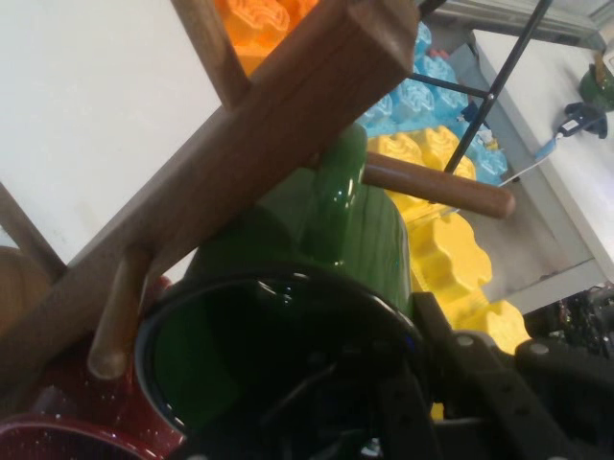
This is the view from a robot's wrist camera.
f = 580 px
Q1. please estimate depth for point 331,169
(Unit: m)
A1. That's 0.160m.

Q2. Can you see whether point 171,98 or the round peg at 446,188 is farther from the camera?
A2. Point 171,98 is further away.

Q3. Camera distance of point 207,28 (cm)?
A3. The depth is 14.9cm.

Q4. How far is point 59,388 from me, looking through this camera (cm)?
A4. About 26.5cm from the camera.

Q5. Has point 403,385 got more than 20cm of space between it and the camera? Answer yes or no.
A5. no

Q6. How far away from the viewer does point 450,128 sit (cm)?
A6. About 124.9cm from the camera.

